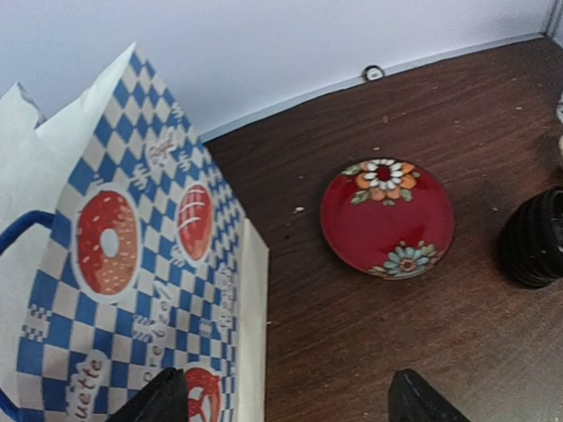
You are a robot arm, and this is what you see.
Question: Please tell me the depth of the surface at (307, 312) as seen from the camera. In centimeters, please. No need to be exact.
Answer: around 34 cm

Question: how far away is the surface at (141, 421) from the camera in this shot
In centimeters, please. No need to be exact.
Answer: around 6 cm

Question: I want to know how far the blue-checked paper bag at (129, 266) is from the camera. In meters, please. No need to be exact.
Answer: around 0.14 m

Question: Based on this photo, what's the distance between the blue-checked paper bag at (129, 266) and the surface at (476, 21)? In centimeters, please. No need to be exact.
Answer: around 72 cm

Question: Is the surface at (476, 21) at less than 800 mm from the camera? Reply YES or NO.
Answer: YES

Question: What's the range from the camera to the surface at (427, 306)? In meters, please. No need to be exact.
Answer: around 0.32 m

